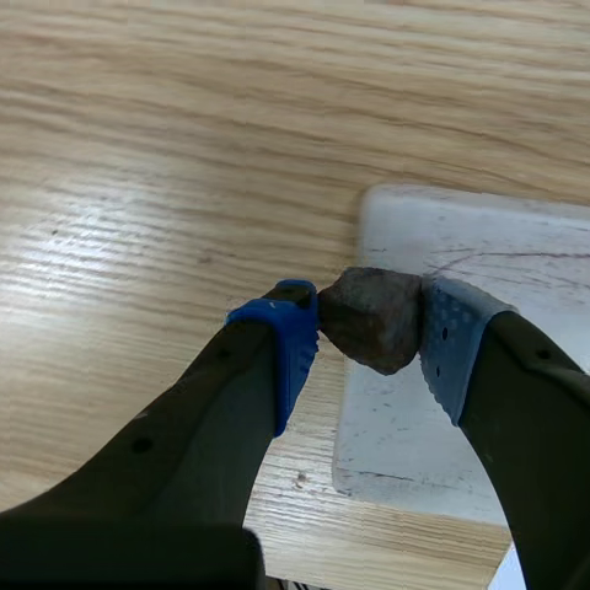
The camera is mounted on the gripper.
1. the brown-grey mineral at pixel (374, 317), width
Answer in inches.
~1.1 in
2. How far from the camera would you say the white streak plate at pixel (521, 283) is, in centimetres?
~10.9 cm
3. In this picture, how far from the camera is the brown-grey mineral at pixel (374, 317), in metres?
~0.124 m
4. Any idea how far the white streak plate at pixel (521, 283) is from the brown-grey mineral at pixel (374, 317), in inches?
~1.4 in
